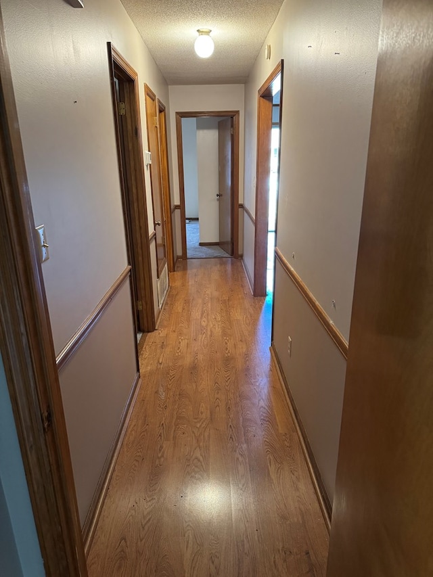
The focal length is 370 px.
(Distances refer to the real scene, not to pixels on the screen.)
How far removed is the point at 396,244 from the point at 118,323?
1.69 meters

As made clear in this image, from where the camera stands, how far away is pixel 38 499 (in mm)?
950

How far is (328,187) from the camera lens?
1514mm

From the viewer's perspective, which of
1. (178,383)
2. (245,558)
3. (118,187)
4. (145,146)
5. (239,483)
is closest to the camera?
(245,558)

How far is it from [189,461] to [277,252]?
5.00ft

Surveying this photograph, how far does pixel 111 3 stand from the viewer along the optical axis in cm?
206

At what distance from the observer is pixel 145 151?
3.08m

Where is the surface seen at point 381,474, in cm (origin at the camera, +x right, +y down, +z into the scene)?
(35, 39, 77)

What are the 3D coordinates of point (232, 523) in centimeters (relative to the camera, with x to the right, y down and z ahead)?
(7, 101, 158)

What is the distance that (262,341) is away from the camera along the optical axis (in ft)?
10.4

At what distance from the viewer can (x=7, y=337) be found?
2.67ft

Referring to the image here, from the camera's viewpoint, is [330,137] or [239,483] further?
[239,483]

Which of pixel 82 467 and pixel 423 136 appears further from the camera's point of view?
pixel 82 467

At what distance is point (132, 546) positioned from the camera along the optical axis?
1486mm

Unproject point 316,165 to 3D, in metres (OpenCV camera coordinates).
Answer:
(0.46, -0.56, 1.69)

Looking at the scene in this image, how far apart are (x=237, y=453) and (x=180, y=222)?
412cm

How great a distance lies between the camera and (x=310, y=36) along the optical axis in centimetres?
173

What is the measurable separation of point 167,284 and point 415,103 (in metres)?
3.93

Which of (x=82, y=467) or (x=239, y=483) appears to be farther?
(x=239, y=483)

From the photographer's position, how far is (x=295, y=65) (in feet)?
6.74

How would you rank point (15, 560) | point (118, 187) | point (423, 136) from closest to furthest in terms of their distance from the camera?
1. point (423, 136)
2. point (15, 560)
3. point (118, 187)

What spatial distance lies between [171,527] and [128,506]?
0.23 metres

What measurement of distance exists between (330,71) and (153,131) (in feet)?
8.17
